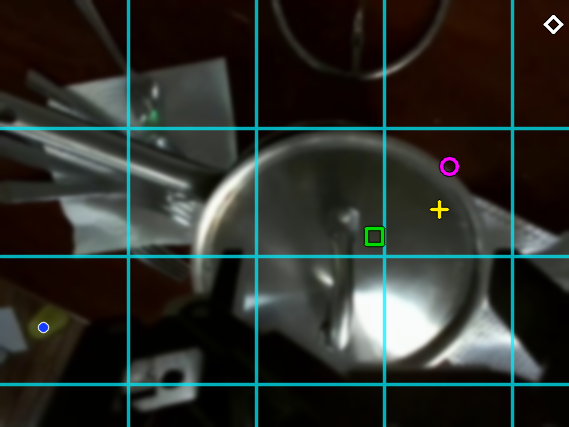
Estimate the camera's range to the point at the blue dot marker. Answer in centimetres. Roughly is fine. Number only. 125
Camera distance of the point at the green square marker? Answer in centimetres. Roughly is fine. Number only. 28
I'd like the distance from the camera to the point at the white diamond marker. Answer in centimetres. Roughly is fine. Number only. 32
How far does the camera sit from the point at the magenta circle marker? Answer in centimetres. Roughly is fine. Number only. 35
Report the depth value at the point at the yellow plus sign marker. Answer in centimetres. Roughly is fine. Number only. 27
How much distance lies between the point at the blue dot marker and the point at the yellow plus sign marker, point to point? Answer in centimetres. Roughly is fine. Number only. 127
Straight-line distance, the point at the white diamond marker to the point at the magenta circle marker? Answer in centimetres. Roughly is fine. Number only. 12
